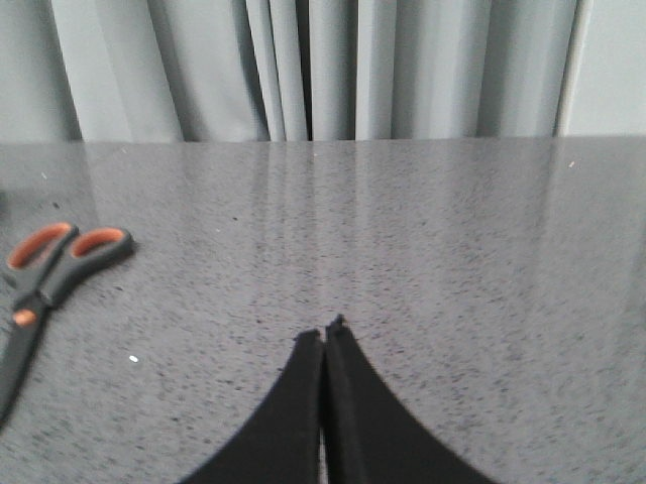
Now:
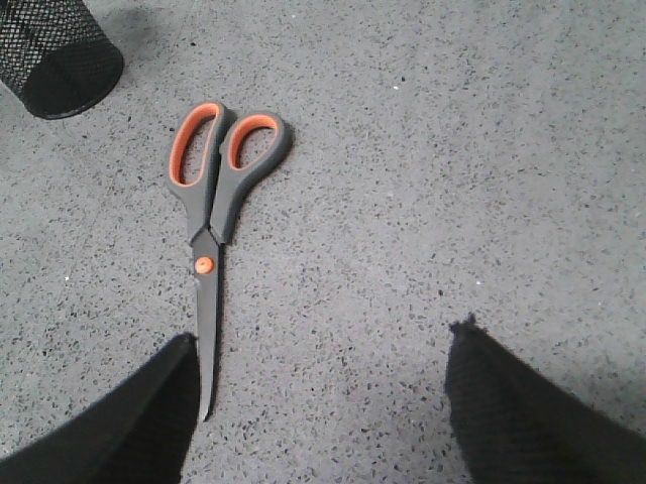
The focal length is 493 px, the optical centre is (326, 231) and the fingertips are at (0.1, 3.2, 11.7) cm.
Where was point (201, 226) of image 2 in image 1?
[29, 293]
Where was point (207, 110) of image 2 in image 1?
[58, 228]
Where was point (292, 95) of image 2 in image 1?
[140, 227]
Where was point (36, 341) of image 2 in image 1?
out of view
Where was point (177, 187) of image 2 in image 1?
[12, 271]
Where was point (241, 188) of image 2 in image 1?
[78, 270]
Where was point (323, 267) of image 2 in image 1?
[150, 316]
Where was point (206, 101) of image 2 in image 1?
[59, 223]
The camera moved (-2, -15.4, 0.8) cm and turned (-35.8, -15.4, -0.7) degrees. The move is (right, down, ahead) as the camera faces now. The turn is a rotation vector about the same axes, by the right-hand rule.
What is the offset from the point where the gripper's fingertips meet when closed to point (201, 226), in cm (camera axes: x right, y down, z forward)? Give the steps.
In image 1: (29, 293)
Lens distortion: small
Corrected for the turn = (29, 293) rotated by (35.8, 15.4, 0.7) degrees = (168, -31)
Shift in y = -31 - 226 = -257 px
Pixels from centre = -31 - 231 = -262 px
Depth = (focal length · move down - pixels from centre · move ahead) / shift = (493 · (-15.4) - (-262) · 0.8) / (-257) = (-7592.2 - (-209.6)) / (-257) = -7382.6 / (-257) = 28.7 cm
Right of the camera = (x - centre x) · depth / focal length = (201 - 326) · 28.7 / 493 = -7.3 cm
Down from the camera = (y - centre y) · depth / focal length = (226 - 231) · 28.7 / 493 = -0.3 cm
Offset = (right, down, depth) - fingertips = (-7.3, -0.3, 28.7) - (0.1, 3.2, 11.7) = (-7.4, -3.5, 17.0) cm
Between the fingers? no
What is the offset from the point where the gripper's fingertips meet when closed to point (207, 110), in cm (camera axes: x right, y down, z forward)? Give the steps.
In image 1: (58, 228)
Lens distortion: small
Corrected for the turn = (58, 228) rotated by (35.8, 15.4, 0.7) degrees = (178, -112)
Shift in y = -112 - 110 = -222 px
Pixels from centre = -112 - 231 = -343 px
Depth = (focal length · move down - pixels from centre · move ahead) / shift = (493 · (-15.4) - (-343) · 0.8) / (-222) = (-7592.2 - (-274.4)) / (-222) = -7317.8 / (-222) = 33.0 cm
Right of the camera = (x - centre x) · depth / focal length = (207 - 326) · 33.0 / 493 = -8.0 cm
Down from the camera = (y - centre y) · depth / focal length = (110 - 231) · 33.0 / 493 = -8.1 cm
Offset = (right, down, depth) - fingertips = (-8.0, -8.1, 33.0) - (0.1, 3.2, 11.7) = (-8.1, -11.3, 21.3) cm
Between the fingers? no
